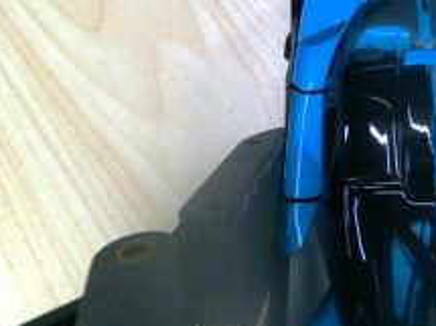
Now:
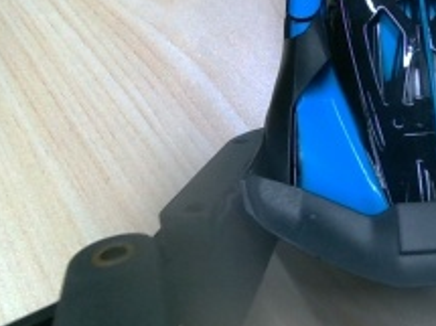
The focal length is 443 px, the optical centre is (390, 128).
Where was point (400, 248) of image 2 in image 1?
out of view
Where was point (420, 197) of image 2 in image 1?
out of view
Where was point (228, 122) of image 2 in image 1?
hidden
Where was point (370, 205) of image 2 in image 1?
out of view
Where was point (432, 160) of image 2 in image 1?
out of view
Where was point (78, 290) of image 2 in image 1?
on the gripper
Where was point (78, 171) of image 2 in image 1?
out of view
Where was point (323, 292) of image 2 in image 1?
out of view
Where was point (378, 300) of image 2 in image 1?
out of view
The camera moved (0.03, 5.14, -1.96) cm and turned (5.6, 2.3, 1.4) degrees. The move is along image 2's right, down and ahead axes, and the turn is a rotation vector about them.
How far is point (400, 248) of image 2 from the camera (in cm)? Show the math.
In image 1: out of view, so can't triangulate
Depth by eye ≈ 6.0 cm
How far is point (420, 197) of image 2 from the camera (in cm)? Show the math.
In image 1: out of view, so can't triangulate
Depth by eye ≈ 6.8 cm
